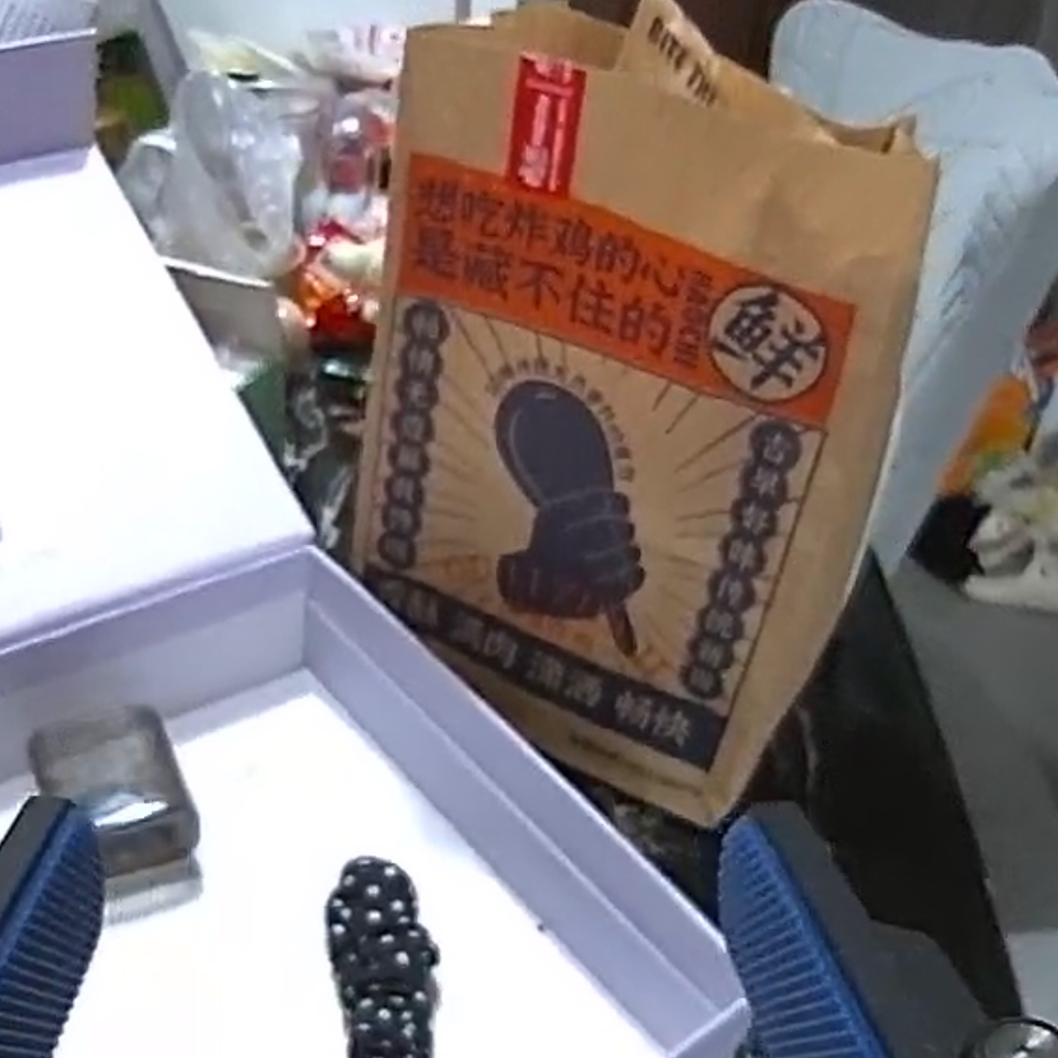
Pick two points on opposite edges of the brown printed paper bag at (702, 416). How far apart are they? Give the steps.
True size ≈ 16.0 cm
Opposite edges: (373, 359), (888, 449)
Size in pixels = √((888 - 373)² + (449 - 359)²) = 523 px
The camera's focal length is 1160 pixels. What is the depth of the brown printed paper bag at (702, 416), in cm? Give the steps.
Depth = focal length × true size / size in pixels = 1160 × 16.0 / 523 = 35.5 cm
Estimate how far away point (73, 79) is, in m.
0.459
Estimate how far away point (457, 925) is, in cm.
33.7
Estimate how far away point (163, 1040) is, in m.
0.296
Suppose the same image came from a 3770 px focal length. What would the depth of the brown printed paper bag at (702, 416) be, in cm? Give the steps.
Depth = focal length × true size / size in pixels = 3770 × 16.0 / 523 = 115.3 cm
